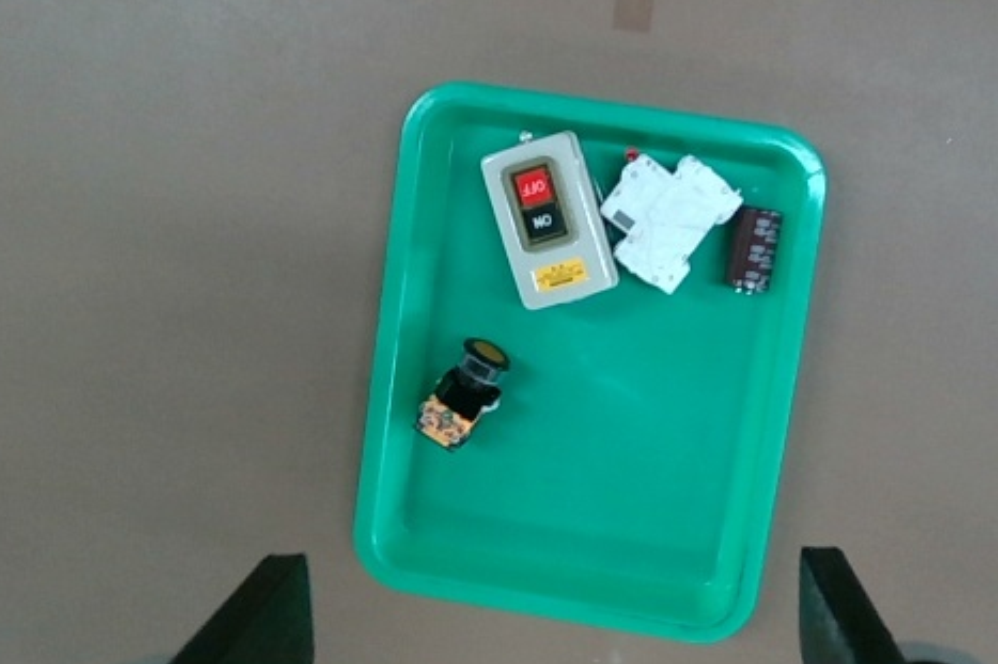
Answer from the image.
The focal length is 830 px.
Set the gripper width for the green tray: how wide is it? [inches] 10.2
From the camera, how far is the green tray? [inches] 21.7
